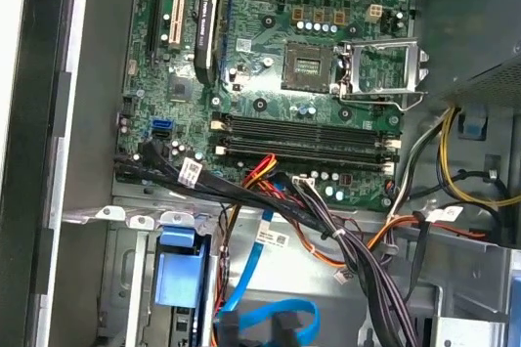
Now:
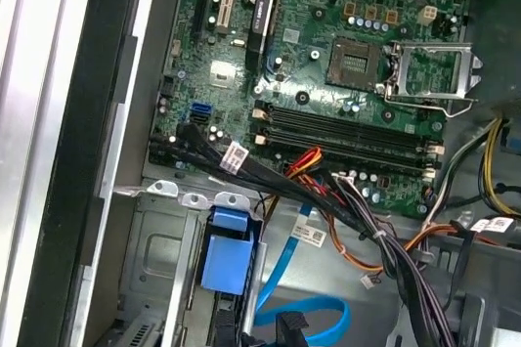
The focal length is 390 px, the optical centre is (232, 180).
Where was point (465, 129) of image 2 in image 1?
[423, 120]
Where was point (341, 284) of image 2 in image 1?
[316, 282]
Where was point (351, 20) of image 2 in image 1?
[300, 24]
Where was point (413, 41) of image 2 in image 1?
[363, 39]
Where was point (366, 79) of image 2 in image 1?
[320, 81]
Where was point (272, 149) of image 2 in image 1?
[234, 157]
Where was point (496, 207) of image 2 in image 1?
[454, 195]
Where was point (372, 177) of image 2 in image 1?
[334, 176]
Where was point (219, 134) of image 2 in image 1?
[181, 148]
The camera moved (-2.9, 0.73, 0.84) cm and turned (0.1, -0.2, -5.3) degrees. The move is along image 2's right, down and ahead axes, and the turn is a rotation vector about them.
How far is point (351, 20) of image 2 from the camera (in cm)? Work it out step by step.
Match in image 1: (300, 24)
Lens distortion: small
Without the rotation = (300, 24) rotated by (-0.1, 0.2, 5.3) degrees = (315, 32)
Parallax in x = 315 - 351 = -36 px
Pixels from centre = 315 - 232 = 83 px
Depth = (focal length × move right - pixels from centre × move ahead) / parallax = (390 × (-2.9) - 83 × 0.84) / (-36) = (-1131 - 69.72) / (-36) = -1200.72 / (-36) = 33.4 cm
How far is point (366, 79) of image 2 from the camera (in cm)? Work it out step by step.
Match in image 1: (320, 81)
Lens distortion: small
Without the rotation = (320, 81) rotated by (-0.1, 0.2, 5.3) degrees = (330, 90)
Parallax in x = 330 - 366 = -36 px
Pixels from centre = 330 - 232 = 98 px
Depth = (focal length × move right - pixels from centre × move ahead) / parallax = (390 × (-2.9) - 98 × 0.84) / (-36) = (-1131 - 82.32) / (-36) = -1213.32 / (-36) = 33.7 cm
